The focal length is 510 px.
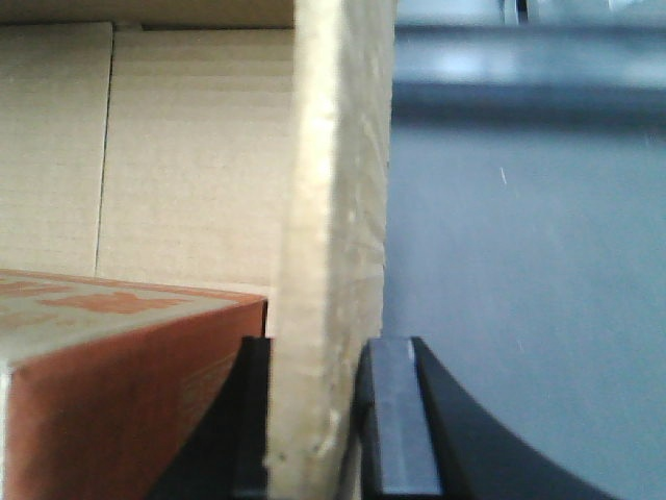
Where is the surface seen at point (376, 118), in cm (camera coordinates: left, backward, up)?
(-1.1, -12.2, 2.7)

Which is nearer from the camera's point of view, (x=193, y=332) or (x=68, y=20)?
(x=193, y=332)

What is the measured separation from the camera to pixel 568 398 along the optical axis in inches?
18.88

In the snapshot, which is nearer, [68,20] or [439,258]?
[68,20]

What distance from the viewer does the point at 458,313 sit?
1.833 feet

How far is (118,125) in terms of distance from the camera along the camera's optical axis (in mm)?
287

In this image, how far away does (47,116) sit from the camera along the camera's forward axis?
29.7 cm

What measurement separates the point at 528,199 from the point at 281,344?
2.147ft

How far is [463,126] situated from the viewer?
2.318 feet

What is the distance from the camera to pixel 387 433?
0.08 metres

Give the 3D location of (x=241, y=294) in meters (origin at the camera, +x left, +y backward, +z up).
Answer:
(0.045, -0.256, -0.030)

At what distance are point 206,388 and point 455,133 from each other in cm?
66.4

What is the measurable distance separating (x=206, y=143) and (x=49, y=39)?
11.8cm

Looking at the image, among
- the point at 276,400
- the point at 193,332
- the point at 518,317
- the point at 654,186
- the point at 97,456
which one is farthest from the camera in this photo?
the point at 654,186

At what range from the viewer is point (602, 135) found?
54.9 centimetres

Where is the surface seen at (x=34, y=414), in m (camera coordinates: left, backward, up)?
(0.059, -0.104, -0.036)

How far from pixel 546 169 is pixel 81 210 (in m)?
0.60

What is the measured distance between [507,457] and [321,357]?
0.03 metres

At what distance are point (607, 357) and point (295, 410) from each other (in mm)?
519

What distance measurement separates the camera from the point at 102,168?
29.2cm

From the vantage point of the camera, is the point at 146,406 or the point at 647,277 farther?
the point at 647,277

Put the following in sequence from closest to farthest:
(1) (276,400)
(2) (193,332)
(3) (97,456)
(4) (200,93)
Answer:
1. (1) (276,400)
2. (3) (97,456)
3. (2) (193,332)
4. (4) (200,93)

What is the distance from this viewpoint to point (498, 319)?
1.793ft
